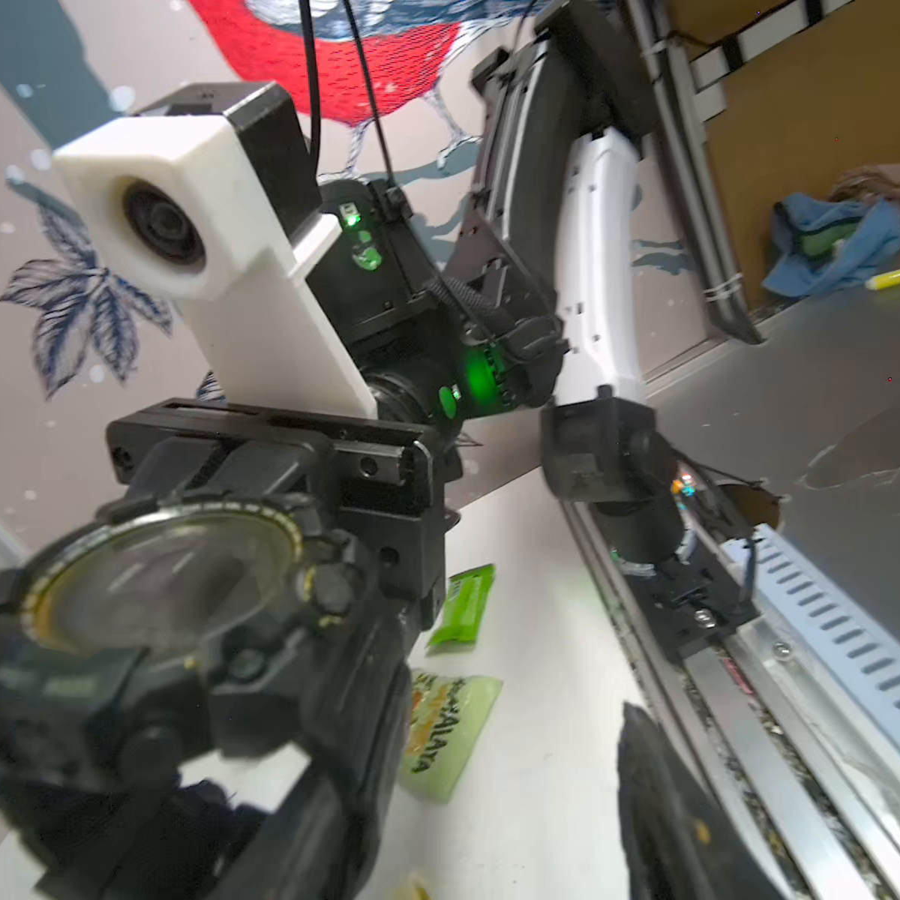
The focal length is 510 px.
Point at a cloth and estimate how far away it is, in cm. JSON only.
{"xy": [803, 276], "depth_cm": 65.9}
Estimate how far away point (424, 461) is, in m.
0.147
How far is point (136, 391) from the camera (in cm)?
62.1
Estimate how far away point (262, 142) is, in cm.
11.1
